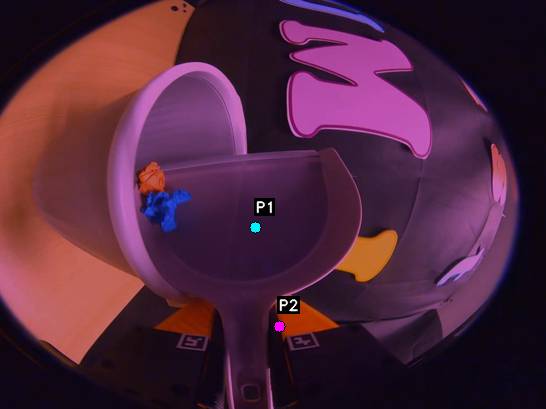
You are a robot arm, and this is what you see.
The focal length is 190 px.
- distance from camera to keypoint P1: 0.16 m
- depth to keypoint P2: 0.08 m
